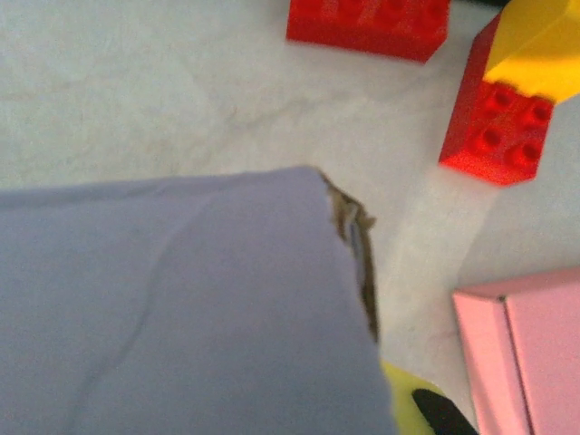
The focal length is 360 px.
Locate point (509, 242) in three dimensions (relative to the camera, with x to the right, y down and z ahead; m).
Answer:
(0.098, 0.010, 0.154)

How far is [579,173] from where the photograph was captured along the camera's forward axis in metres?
0.16

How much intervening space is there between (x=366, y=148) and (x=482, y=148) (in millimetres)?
44

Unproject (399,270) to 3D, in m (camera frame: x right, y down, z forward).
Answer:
(0.048, 0.022, 0.149)

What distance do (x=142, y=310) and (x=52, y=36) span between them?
0.12m

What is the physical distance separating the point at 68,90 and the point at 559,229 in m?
0.22

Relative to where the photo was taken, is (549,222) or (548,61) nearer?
(548,61)

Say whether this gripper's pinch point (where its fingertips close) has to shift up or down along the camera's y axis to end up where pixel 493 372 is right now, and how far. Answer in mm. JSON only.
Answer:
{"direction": "down", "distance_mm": 21}

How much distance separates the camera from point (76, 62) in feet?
0.48

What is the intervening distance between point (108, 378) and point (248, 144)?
0.332ft

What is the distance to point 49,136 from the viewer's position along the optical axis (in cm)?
14.3

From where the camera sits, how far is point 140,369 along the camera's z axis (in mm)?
122

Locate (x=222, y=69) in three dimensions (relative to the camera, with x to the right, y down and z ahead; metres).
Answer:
(-0.027, -0.064, 0.151)

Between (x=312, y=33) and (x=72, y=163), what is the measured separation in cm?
11.2

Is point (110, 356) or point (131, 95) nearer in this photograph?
point (110, 356)

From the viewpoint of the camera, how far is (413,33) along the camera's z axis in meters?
0.14

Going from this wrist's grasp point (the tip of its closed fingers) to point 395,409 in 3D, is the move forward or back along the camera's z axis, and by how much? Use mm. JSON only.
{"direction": "back", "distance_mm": 33}

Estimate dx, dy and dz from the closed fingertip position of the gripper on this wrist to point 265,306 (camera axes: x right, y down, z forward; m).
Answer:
(-0.009, -0.003, 0.037)

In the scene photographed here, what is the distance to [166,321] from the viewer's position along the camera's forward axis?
12.7 centimetres

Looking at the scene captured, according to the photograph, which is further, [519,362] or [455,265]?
[455,265]

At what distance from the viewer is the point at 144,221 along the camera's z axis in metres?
0.14

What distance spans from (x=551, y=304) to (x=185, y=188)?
141 millimetres

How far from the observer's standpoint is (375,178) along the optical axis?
15.2 cm

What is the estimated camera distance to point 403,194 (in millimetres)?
152

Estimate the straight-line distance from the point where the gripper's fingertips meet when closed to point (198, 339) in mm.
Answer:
45
